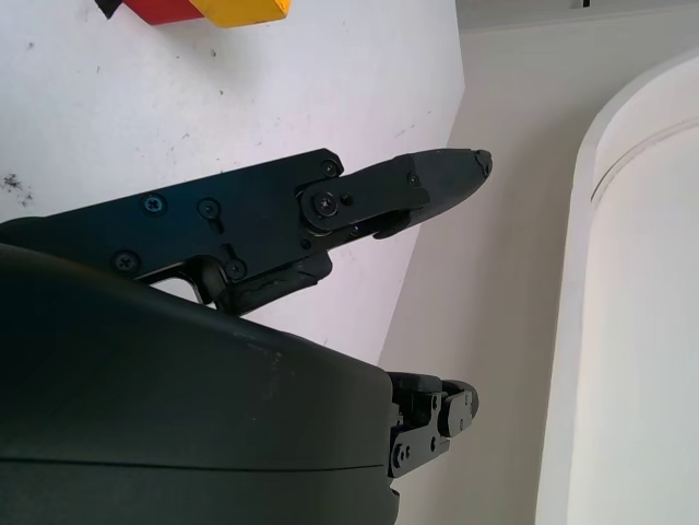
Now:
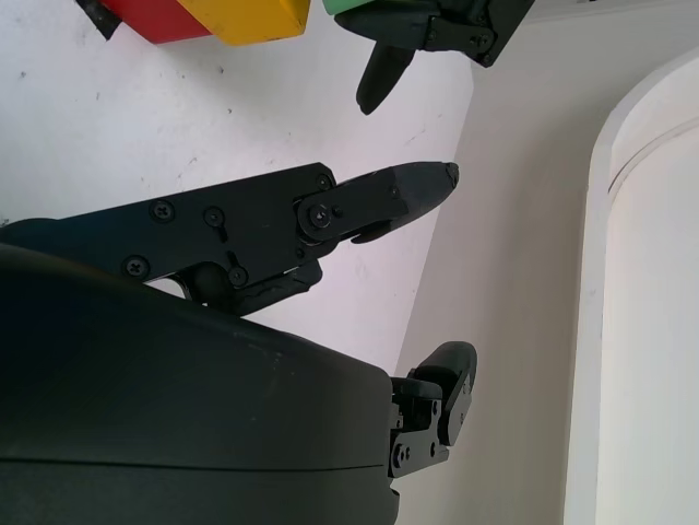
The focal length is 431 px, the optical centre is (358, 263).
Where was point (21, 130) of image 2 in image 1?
[25, 96]
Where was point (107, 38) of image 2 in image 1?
[108, 17]
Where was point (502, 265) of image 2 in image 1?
[490, 261]
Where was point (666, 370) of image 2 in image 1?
[642, 364]
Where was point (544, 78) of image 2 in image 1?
[536, 81]
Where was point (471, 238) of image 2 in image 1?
[460, 235]
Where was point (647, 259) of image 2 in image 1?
[628, 258]
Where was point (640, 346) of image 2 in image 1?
[618, 341]
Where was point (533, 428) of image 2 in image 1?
[513, 419]
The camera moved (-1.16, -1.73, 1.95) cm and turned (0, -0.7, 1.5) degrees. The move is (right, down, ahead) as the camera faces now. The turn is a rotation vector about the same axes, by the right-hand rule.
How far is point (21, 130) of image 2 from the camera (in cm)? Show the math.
Match in image 1: (25, 96)
Lens distortion: small
Corrected for the turn = (25, 96) rotated by (0, 0.7, -1.5) degrees = (29, 106)
Parallax in y = 106 - 130 = -24 px
Pixels from centre = 106 - 263 = -157 px
Depth = (focal length * move down - pixels from centre * move ahead) / parallax = (431 * (-1.73) - (-157) * 1.95) / (-24) = (-745.63 - (-306.15)) / (-24) = -439.48 / (-24) = 18.3 cm
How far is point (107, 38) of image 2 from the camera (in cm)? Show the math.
Match in image 1: (108, 17)
Lens distortion: small
Corrected for the turn = (108, 17) rotated by (0, 0.7, -1.5) degrees = (109, 25)
Parallax in y = 25 - 38 = -13 px
Pixels from centre = 25 - 263 = -238 px
Depth = (focal length * move down - pixels from centre * move ahead) / parallax = (431 * (-1.73) - (-238) * 1.95) / (-13) = (-745.63 - (-464.1)) / (-13) = -281.53 / (-13) = 21.7 cm
